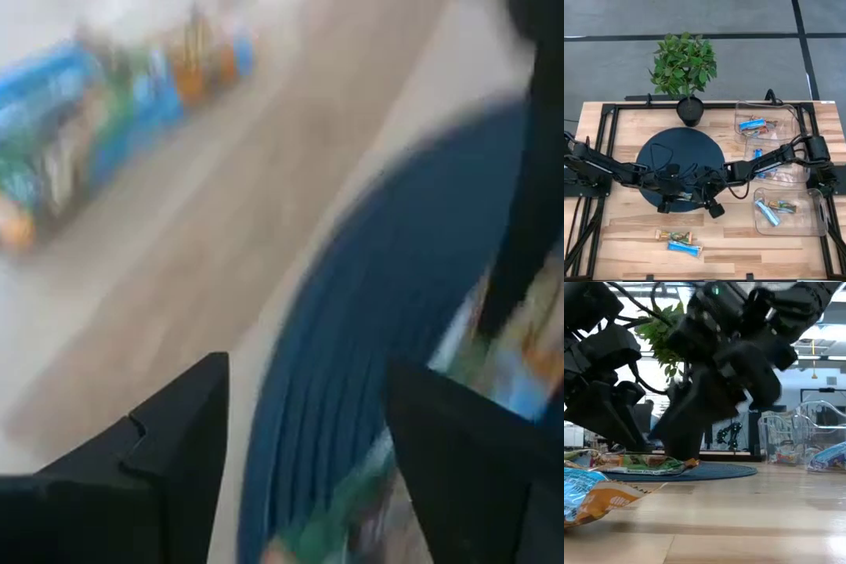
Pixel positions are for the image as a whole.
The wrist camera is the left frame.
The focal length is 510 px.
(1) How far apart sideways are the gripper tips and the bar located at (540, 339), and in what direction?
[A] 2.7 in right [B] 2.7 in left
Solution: [A]
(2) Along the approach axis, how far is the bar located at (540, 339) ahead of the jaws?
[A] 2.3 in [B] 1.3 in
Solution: [B]
